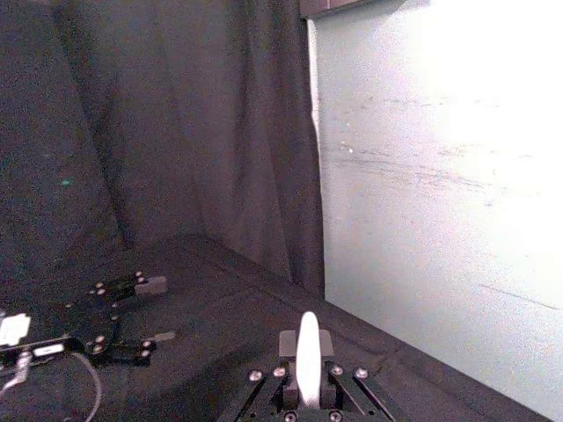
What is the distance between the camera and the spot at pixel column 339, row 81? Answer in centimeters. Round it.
79 centimeters.

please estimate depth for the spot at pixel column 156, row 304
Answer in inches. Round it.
23 inches, roughly.

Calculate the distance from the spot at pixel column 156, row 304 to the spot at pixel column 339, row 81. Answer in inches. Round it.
It comes to 24 inches.

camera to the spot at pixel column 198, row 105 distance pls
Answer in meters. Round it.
Somewhere near 0.79 meters.

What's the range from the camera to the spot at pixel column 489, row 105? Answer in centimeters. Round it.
Estimated at 57 centimeters.

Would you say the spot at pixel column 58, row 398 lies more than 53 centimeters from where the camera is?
No

